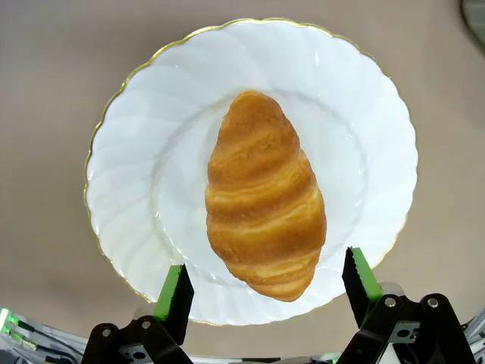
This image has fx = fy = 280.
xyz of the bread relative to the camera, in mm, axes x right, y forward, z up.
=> (11, 134, -6)
